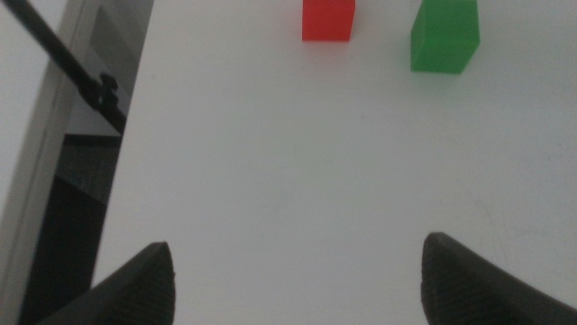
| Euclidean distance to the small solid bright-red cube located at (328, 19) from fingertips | 33.8 centimeters |
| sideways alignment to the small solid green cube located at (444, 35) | right: 13.7 centimeters |
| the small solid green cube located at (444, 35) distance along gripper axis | 28.5 centimeters |
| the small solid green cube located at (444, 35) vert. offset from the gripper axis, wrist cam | up: 4.0 centimeters |
